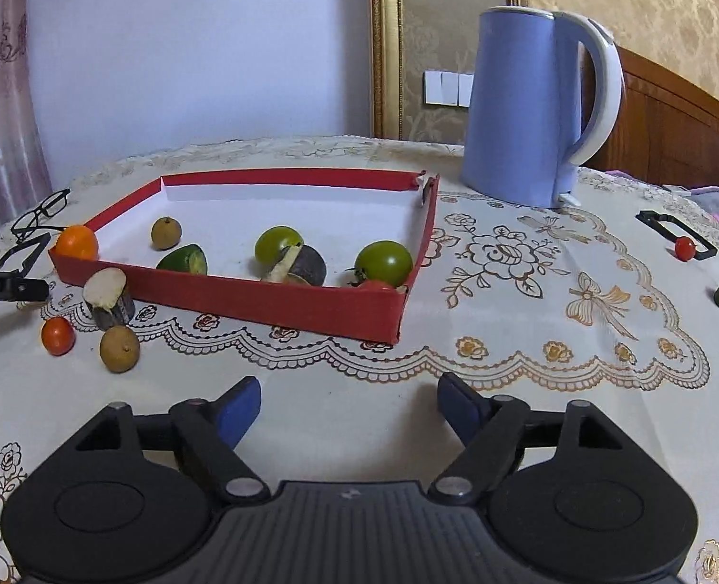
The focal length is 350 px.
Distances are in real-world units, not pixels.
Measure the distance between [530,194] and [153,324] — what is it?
375 millimetres

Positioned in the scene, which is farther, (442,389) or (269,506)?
(442,389)

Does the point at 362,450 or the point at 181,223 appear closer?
the point at 362,450

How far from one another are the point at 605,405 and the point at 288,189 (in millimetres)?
324

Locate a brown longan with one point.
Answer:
(166, 232)

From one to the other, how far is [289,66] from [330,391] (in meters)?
0.935

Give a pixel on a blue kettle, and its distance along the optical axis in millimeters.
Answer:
[530,108], 304 millimeters

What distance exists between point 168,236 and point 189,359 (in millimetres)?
139

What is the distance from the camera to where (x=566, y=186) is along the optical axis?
1.107ft

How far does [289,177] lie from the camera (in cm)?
34.1

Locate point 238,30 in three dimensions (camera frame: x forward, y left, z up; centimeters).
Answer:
(73.9, 32.4, 71.7)

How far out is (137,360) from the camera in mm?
172

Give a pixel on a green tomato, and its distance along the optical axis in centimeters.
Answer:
(276,243), 22.7 centimeters

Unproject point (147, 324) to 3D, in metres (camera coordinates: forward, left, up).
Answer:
(0.203, 0.138, -0.021)

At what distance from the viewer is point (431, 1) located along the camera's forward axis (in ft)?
2.101

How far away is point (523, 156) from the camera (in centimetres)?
33.2

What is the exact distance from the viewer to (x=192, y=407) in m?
0.087

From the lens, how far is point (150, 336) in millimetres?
193

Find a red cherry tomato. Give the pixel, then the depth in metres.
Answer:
(58, 336), 0.168 metres

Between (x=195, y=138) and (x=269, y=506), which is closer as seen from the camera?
(x=269, y=506)

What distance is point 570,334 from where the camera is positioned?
7.43 inches

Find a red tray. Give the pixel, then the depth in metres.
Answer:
(278, 302), 0.185 metres
